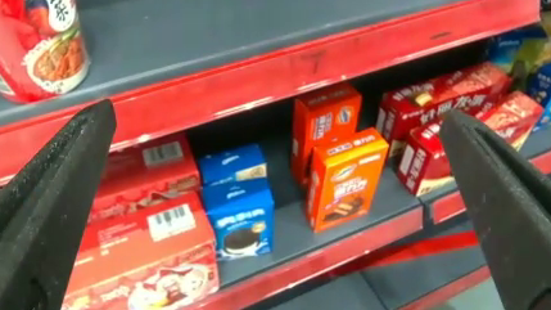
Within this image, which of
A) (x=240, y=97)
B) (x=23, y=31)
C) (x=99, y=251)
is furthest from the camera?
(x=99, y=251)

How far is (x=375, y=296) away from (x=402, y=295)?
0.214 ft

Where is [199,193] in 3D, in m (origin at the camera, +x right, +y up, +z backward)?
(-0.109, -0.055, -0.600)

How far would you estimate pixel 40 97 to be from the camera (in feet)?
0.956

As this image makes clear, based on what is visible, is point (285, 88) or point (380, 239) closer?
point (285, 88)

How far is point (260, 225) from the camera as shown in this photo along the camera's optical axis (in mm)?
639

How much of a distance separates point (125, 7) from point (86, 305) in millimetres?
360

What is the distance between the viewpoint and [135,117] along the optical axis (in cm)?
30.2

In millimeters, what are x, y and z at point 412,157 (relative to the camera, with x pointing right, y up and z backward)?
(224, -4, -708)

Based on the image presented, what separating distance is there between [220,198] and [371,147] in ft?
0.774

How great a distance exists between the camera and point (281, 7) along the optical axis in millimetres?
384

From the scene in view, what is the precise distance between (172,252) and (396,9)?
1.226 feet

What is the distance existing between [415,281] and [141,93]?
0.898 m

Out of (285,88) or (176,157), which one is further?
(176,157)

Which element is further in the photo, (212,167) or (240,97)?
(212,167)

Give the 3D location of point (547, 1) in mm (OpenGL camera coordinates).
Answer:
(240, 136, -384)

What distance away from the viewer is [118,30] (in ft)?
1.179

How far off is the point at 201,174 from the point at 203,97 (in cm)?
30.5

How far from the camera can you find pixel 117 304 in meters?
0.536

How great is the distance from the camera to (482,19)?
36.5cm

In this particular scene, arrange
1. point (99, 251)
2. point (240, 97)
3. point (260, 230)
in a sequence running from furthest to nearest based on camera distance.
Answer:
point (260, 230) > point (99, 251) > point (240, 97)

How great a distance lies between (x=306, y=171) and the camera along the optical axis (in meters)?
0.725

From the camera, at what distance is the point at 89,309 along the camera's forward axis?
20.30 inches
